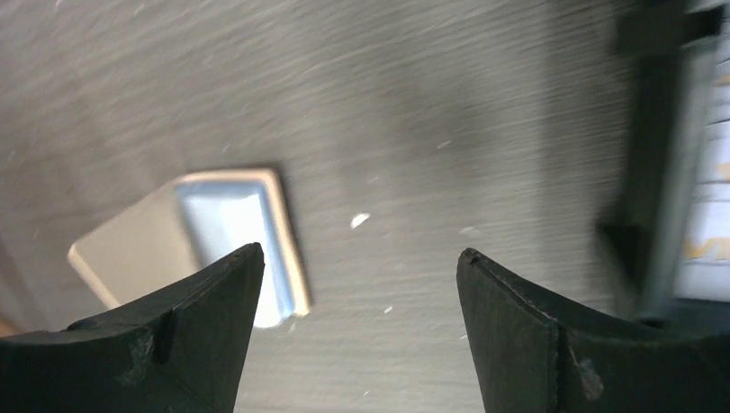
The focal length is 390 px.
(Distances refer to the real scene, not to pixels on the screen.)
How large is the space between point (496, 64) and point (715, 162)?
0.314 feet

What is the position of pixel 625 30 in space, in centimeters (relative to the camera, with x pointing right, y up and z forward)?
(10.5, 7.2, 15.6)

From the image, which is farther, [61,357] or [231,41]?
[231,41]

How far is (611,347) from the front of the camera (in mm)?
56

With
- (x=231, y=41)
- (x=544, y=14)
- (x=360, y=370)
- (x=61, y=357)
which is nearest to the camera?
(x=61, y=357)

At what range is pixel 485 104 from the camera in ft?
0.62

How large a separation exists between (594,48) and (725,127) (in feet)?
0.19

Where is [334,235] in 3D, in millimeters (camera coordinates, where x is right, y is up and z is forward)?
(-19, -18, 242)

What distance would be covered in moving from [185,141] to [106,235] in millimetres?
126

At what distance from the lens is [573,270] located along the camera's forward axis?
7.95 inches

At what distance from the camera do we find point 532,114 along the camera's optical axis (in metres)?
0.18

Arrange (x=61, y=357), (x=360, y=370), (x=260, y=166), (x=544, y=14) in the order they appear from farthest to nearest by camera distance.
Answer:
(x=360, y=370), (x=260, y=166), (x=544, y=14), (x=61, y=357)

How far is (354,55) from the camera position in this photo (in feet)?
0.66

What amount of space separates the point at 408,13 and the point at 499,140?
0.248 feet

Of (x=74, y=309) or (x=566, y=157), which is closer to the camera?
(x=566, y=157)

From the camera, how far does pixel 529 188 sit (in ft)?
0.64

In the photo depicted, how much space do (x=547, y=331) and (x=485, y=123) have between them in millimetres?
135

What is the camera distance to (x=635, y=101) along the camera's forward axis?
0.17 meters

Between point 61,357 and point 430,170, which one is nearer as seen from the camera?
point 61,357

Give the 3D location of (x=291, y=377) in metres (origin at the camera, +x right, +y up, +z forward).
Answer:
(-0.057, -0.133, 0.301)

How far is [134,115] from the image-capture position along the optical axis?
26.0 cm

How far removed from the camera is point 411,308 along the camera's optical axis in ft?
0.80

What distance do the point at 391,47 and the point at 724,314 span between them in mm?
193
